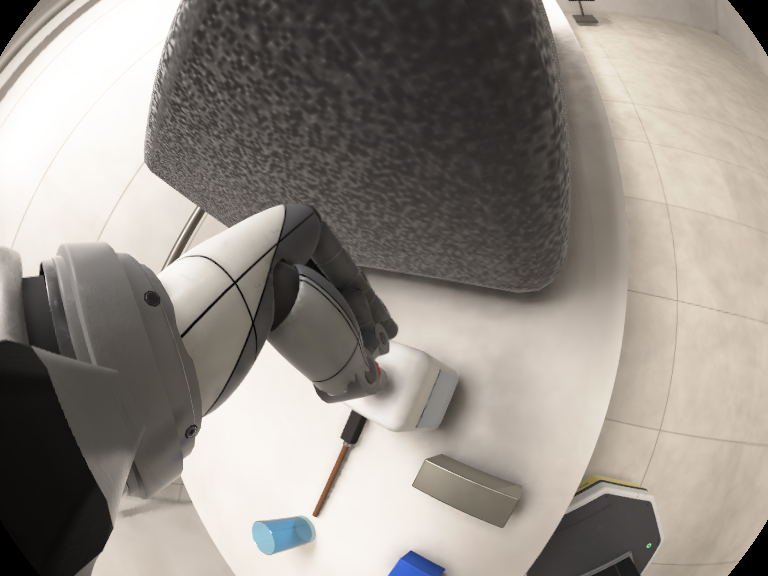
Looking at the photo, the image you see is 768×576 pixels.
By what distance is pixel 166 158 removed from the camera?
0.33m

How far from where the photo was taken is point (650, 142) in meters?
1.02

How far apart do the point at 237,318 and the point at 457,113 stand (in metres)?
0.15

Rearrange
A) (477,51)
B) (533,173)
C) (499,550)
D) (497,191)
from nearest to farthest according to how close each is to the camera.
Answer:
(477,51) → (533,173) → (497,191) → (499,550)

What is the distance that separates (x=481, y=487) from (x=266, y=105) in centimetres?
41.1

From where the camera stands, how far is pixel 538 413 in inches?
10.69

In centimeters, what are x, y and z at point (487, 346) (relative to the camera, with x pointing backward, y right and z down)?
(-34.7, 14.2, 8.0)

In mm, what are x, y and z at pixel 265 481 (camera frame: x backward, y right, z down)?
(-425, -247, 404)

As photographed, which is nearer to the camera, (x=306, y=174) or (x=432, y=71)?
(x=432, y=71)

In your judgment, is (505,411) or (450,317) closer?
(505,411)

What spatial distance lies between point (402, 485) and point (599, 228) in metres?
0.48

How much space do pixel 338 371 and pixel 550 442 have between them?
0.31 m

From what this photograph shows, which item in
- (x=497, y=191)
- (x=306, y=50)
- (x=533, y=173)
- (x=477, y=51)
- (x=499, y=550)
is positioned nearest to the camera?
(x=477, y=51)

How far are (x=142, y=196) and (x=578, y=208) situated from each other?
1713mm

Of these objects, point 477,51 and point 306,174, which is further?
point 306,174

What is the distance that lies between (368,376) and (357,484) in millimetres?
358

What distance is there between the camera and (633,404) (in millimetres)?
709

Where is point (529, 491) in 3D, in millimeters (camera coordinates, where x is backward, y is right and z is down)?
(-229, 177, 247)

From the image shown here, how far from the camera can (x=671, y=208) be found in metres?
0.85

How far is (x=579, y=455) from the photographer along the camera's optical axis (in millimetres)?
218

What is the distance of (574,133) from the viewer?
15.89 inches

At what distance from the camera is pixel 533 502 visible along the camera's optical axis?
0.717ft

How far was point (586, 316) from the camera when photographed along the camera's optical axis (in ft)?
0.94
